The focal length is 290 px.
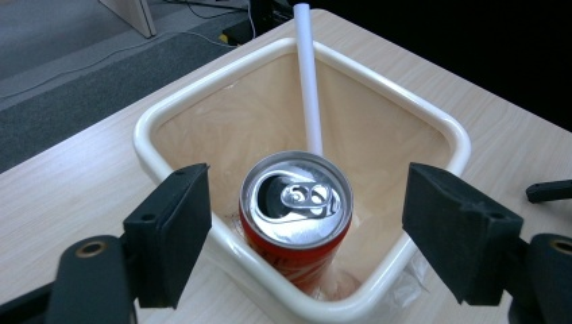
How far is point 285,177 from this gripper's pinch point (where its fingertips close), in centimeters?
3.9

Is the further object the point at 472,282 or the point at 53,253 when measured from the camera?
the point at 53,253

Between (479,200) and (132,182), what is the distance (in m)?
0.321

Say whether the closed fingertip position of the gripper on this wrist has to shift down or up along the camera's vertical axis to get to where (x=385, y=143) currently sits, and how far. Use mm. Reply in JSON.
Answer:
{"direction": "up", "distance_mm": 21}

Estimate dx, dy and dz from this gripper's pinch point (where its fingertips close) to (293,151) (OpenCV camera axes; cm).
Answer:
(-0.6, -1.2, 4.4)

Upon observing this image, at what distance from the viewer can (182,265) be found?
0.250ft

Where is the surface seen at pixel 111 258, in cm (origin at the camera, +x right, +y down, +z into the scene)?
(-3.5, 2.0, 5.9)

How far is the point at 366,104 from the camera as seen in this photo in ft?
0.735

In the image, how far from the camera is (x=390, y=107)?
0.211 meters

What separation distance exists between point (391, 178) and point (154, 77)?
54.14 inches

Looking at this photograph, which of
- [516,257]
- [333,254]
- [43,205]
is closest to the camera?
[516,257]

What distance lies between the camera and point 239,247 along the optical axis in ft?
0.420

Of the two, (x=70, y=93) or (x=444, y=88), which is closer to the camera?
(x=444, y=88)

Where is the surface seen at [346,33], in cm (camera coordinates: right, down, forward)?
(10.6, -22.1, 50.2)

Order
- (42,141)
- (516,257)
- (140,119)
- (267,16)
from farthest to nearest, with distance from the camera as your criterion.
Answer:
(267,16) → (42,141) → (140,119) → (516,257)

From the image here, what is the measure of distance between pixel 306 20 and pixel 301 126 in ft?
0.343

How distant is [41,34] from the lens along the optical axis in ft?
4.925

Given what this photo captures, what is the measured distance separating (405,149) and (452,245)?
156 mm

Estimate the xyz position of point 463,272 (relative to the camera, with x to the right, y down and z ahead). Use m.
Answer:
(0.045, 0.028, 0.072)

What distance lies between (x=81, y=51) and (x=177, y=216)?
5.813 ft

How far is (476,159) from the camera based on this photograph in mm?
361

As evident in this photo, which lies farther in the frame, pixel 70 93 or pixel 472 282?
pixel 70 93

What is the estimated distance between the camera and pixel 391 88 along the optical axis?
0.202 metres

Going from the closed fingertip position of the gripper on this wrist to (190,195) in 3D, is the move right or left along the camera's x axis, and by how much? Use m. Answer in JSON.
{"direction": "left", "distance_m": 0.037}

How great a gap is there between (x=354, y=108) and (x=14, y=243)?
12.97 inches

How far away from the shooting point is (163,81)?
1.346 m

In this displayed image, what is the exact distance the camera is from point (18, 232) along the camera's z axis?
0.900 feet
